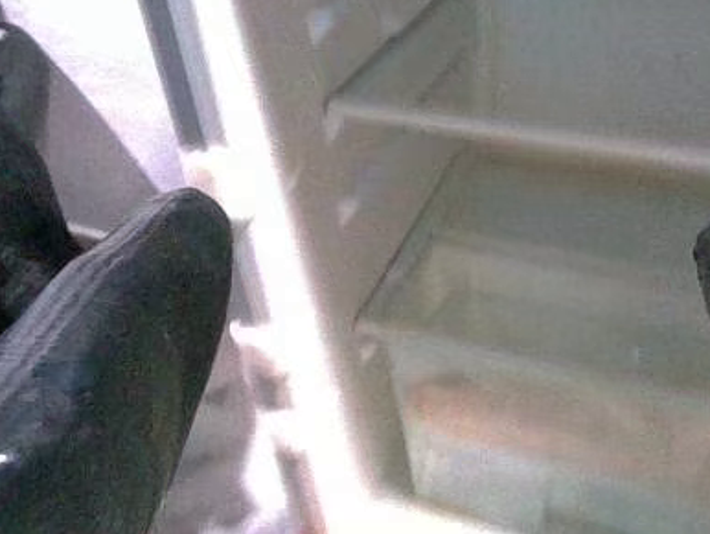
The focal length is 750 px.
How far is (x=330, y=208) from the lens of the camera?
0.449 metres

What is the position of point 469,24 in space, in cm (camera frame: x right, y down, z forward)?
(9.0, -19.0, 56.5)

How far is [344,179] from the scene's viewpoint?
45.7 centimetres

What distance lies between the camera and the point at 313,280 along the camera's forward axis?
0.448 meters

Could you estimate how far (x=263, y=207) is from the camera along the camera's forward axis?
0.396 meters

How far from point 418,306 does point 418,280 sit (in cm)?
2.0

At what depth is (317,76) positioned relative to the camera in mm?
398

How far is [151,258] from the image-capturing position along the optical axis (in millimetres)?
80

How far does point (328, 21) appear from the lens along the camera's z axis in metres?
0.392

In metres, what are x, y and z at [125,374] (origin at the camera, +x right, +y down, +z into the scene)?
(-0.021, 0.010, 0.072)

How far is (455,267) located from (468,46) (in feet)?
0.579

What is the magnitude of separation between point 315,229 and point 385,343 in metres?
0.140

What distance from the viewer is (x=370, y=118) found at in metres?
0.459

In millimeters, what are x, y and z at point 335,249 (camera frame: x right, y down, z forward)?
(-12, -12, 465)

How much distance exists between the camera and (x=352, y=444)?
54.9 centimetres

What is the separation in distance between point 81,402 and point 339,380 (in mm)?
450

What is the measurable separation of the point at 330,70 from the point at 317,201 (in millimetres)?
76

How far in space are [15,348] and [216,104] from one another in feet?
0.979
